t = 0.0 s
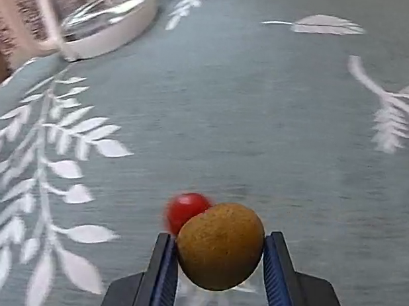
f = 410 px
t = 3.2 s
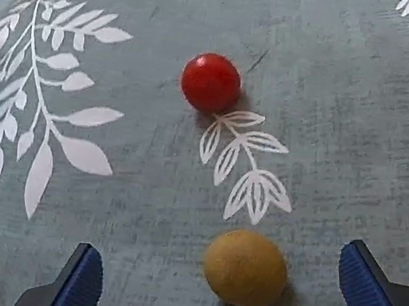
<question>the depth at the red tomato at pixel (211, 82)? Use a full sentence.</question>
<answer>Along the camera's viewing axis, the red tomato at pixel (211, 82) is 193 millimeters out.</answer>
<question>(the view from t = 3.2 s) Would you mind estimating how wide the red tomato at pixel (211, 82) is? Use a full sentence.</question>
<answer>A gripper closing on the red tomato at pixel (211, 82) needs an opening of about 29 millimeters.</answer>
